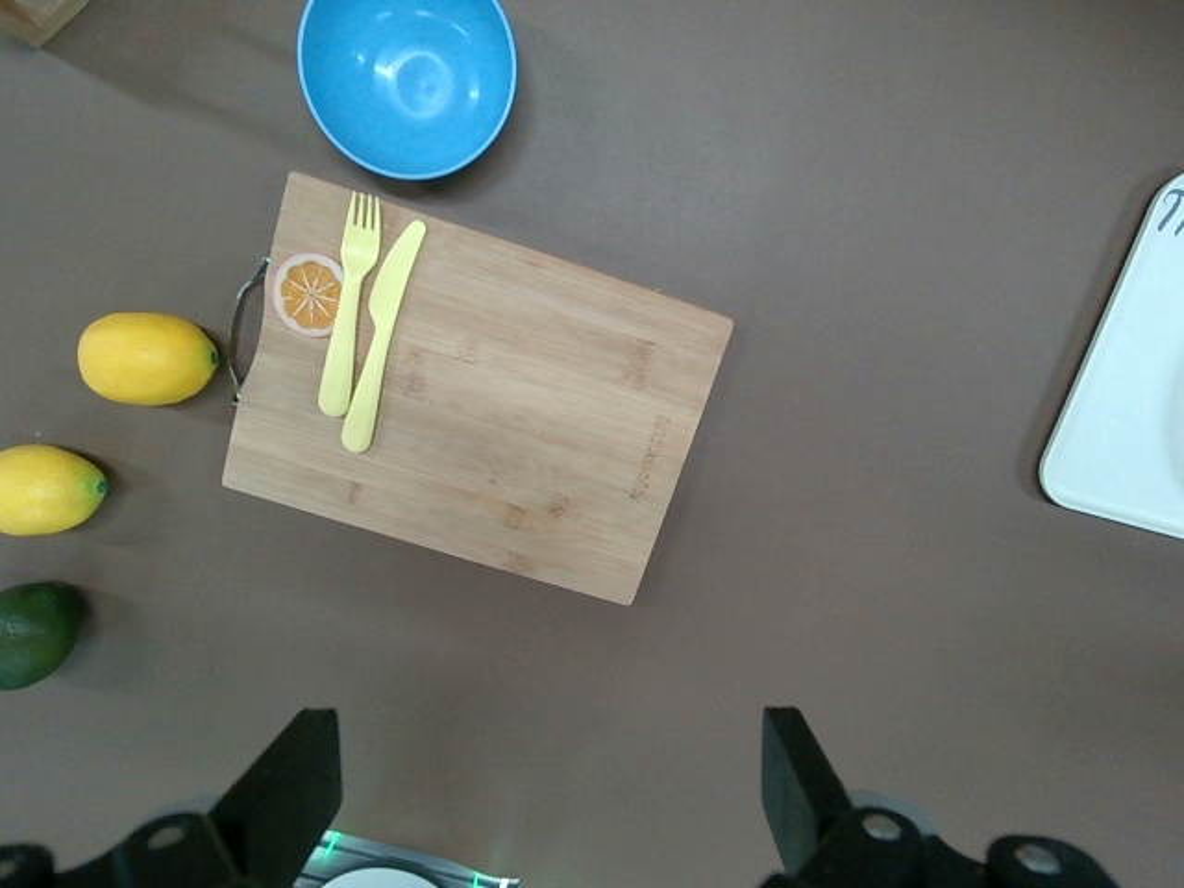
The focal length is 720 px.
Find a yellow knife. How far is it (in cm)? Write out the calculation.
Position in the image: (389, 291)
Endpoints: (349, 451), (407, 227)
Span in pixels = √((407 - 349)² + (451 - 227)²) = 231 px
Real span ≈ 16.7 cm
Distance = focal length × real span / span in pixels = 720 × 16.7 / 231 = 52.1 cm
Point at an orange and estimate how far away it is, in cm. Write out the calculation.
Position in the image: (306, 285)
Endpoints: (303, 333), (310, 254)
Span in pixels = √((310 - 303)² + (333 - 254)²) = 79 px
Real span ≈ 5.5 cm
Distance = focal length × real span / span in pixels = 720 × 5.5 / 79 = 50.1 cm
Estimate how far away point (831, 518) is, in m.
0.57
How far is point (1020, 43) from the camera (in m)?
0.49
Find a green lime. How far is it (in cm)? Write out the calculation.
Position in the image: (43, 615)
Endpoints: (43, 581), (43, 678)
Span in pixels = 678 - 581 = 97 px
Real span ≈ 7.1 cm
Distance = focal length × real span / span in pixels = 720 × 7.1 / 97 = 52.7 cm
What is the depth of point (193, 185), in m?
0.50
